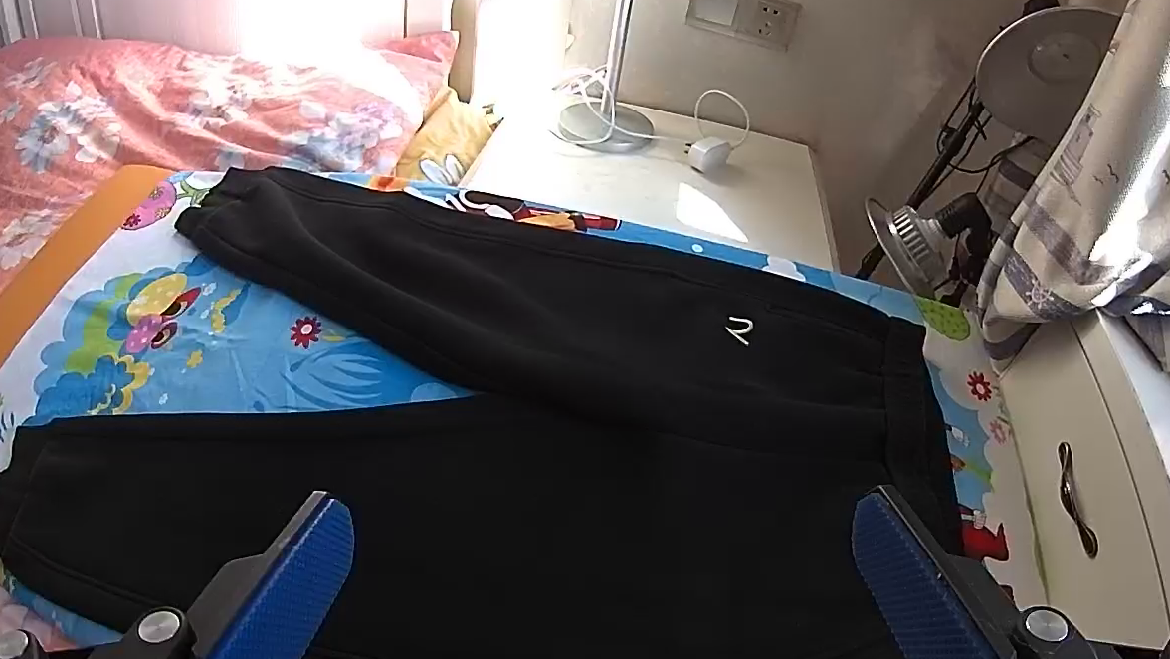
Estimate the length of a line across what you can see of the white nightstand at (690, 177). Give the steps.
Actual size ≈ 49.8 cm
Edge pixels: (494, 134), (825, 207)
Size in pixels = √((825 - 494)² + (207 - 134)²) = 339 px
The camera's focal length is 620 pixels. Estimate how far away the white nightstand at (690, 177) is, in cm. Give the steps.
Depth = focal length × actual size / size in pixels = 620 × 49.8 / 339 = 91.1 cm
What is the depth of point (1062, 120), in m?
0.679
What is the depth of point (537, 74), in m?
0.958
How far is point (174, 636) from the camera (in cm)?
6.4
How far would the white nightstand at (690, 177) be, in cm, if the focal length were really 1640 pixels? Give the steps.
Depth = focal length × actual size / size in pixels = 1640 × 49.8 / 339 = 240.9 cm
